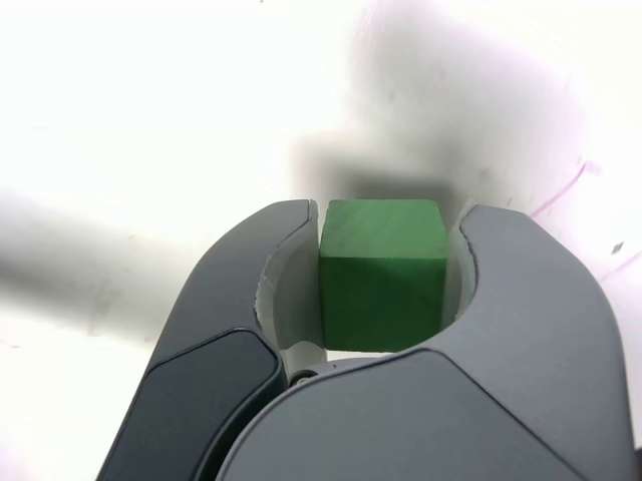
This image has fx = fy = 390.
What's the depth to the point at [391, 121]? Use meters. 0.193m
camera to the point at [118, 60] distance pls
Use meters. 0.197m
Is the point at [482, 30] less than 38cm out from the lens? yes
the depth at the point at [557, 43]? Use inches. 6.4in
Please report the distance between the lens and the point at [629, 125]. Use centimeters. 17.6cm
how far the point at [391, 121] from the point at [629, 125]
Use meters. 0.107m
